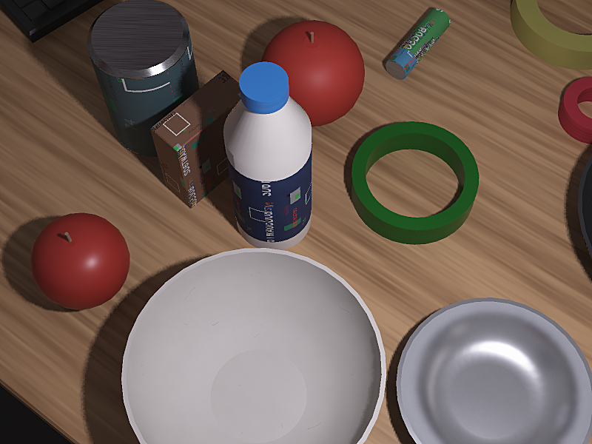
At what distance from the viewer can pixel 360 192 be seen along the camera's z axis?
0.674 m

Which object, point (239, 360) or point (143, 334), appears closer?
point (143, 334)

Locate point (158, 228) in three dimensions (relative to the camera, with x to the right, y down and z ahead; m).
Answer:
(-0.106, 0.005, 0.689)

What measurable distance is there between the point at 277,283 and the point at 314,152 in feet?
0.458

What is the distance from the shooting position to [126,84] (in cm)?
63.2

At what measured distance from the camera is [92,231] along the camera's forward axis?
2.029 feet

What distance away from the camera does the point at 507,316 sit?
2.064 feet

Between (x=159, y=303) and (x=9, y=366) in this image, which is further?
(x=9, y=366)

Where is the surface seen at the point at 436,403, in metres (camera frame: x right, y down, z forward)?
(0.097, 0.125, 0.616)

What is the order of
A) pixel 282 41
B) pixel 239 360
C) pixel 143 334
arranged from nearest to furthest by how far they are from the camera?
pixel 143 334, pixel 239 360, pixel 282 41

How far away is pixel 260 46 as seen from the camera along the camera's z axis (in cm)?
77.3

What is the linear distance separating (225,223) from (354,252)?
102 millimetres

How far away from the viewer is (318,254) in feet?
2.219

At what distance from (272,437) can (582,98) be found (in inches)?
14.80

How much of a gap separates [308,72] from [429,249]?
16.3 cm

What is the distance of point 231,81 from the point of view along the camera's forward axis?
65.1cm

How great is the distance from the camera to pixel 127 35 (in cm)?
63.9
